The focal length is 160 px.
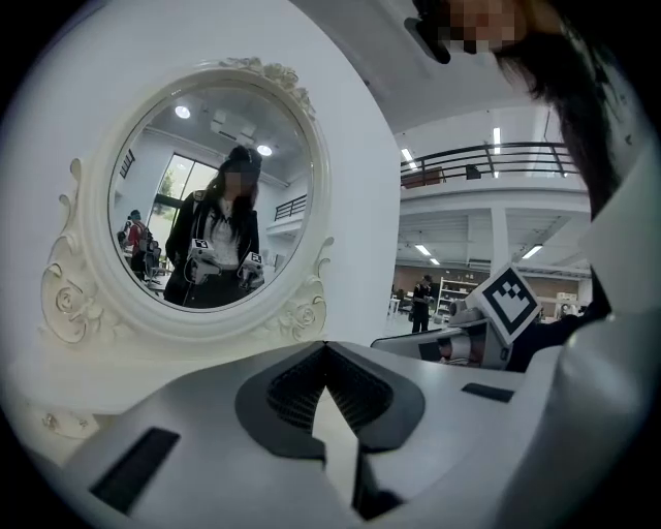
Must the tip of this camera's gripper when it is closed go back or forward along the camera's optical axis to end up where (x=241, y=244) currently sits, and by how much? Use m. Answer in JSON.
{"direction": "forward", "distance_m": 0.200}

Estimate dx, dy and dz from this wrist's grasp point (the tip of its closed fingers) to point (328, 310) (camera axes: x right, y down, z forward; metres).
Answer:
(-0.005, 0.095, 0.362)

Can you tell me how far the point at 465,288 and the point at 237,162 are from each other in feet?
22.267

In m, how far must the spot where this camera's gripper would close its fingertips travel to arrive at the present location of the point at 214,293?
0.287

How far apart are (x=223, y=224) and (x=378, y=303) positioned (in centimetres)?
72.0

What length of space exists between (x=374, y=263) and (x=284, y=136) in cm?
58.0

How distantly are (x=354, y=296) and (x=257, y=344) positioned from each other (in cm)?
37.5

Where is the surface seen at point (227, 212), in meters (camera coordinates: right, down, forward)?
(-0.211, -0.107, 0.286)

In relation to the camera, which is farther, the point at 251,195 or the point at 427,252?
the point at 427,252

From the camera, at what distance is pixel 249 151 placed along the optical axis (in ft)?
0.977

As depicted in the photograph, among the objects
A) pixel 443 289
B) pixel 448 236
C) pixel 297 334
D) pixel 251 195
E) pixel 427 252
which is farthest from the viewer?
pixel 443 289

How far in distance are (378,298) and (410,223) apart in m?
3.128

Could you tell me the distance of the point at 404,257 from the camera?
5087mm

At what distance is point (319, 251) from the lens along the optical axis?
0.414 m

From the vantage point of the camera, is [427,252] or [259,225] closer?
[259,225]

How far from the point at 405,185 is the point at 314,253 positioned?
3371 mm

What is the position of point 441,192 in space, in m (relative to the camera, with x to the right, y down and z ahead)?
(1.904, -1.181, 2.142)

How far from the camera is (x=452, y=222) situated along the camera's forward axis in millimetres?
2540

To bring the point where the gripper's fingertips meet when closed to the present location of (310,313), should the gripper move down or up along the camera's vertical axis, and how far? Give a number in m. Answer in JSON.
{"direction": "down", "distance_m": 0.082}

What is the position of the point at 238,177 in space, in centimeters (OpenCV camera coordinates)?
(-19.9, -19.0, 29.1)

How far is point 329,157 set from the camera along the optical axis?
16.06 inches

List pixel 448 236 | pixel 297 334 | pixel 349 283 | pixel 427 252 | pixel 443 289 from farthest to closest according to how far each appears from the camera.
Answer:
pixel 443 289 → pixel 427 252 → pixel 448 236 → pixel 349 283 → pixel 297 334

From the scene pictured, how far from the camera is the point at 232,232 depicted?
297 mm

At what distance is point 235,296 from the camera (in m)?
0.299

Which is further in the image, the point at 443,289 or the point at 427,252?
the point at 443,289

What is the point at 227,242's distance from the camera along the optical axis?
0.291 meters

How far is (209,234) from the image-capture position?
26.4 cm
